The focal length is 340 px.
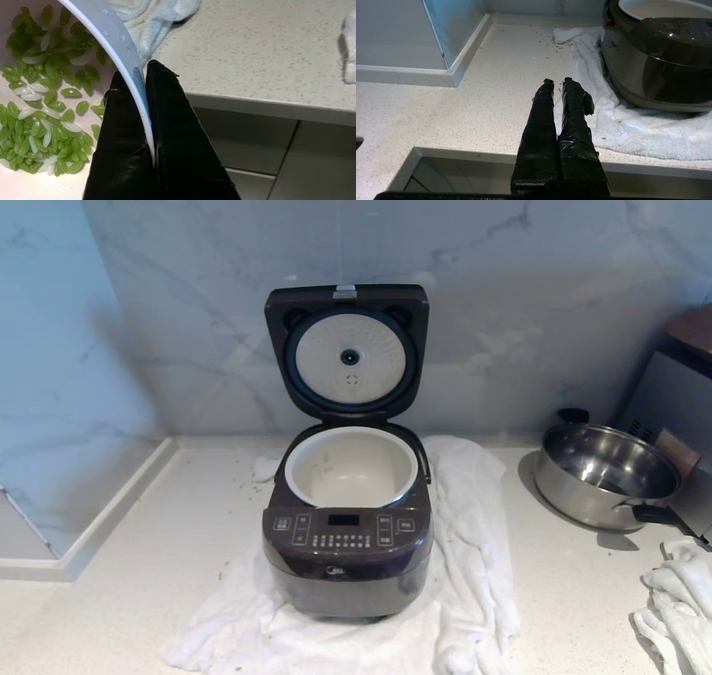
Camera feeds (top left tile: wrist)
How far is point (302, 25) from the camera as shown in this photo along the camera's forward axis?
445mm

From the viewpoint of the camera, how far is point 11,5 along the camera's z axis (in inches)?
5.49

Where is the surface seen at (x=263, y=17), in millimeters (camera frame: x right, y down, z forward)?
(107, -107, 459)

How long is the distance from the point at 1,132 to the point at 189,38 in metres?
0.338

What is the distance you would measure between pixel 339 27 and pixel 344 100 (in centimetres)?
9.5

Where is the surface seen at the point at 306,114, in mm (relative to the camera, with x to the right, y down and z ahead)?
(144, 17, 423)

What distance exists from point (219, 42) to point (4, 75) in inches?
13.21

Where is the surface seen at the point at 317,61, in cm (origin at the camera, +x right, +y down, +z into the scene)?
(15.8, -4.4, 42.3)

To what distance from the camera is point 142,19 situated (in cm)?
44.3

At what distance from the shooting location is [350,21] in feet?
1.358

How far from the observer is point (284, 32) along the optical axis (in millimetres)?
446

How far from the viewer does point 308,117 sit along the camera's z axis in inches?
16.66

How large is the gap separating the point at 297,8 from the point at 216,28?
0.101 meters

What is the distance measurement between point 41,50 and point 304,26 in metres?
0.372

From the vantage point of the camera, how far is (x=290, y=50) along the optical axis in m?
0.435

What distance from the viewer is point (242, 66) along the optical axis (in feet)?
1.434

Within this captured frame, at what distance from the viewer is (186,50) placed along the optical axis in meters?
0.458
